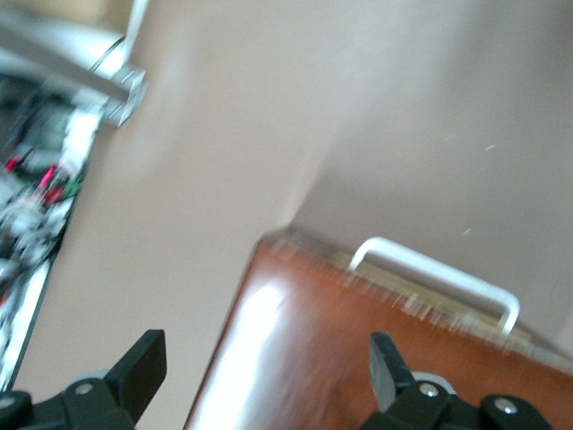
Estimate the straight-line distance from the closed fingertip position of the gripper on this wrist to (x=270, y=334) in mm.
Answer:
159

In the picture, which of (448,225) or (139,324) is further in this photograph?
(139,324)

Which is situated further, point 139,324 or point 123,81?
point 139,324

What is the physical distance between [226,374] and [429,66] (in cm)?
46.5

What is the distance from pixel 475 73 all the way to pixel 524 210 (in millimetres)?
199

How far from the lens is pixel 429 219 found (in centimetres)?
49.2

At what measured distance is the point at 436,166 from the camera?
48.6 cm

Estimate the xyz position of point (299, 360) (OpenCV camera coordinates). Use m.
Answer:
(0.009, 0.128, 0.314)

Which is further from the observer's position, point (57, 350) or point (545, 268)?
point (57, 350)

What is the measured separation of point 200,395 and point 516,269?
0.438m

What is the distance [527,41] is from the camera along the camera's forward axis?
0.459 metres

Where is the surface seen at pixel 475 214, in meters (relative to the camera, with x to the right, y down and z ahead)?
(0.260, -0.006, 0.482)

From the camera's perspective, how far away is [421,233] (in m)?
0.494

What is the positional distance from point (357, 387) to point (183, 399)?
0.380 meters

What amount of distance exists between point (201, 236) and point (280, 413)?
0.986ft

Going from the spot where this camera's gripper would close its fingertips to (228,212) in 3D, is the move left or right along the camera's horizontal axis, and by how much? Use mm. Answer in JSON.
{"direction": "left", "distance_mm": 83}

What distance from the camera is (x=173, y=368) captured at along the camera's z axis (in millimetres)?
566

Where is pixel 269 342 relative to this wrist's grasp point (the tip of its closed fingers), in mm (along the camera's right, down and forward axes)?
(-8, 51, 153)

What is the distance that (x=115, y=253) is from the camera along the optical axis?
56.9 centimetres

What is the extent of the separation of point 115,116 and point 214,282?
0.305 meters

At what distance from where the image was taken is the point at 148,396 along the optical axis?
0.436 ft

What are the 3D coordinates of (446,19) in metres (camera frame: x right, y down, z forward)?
(0.216, -0.275, 0.473)

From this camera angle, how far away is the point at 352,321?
305 mm

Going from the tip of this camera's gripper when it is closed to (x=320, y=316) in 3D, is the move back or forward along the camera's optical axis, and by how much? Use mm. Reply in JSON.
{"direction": "forward", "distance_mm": 145}

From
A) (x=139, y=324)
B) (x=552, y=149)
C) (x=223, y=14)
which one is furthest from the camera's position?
(x=139, y=324)

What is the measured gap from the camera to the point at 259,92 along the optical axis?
20.38 inches

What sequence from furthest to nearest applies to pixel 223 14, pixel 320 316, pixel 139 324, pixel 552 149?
pixel 139 324 > pixel 223 14 > pixel 552 149 > pixel 320 316
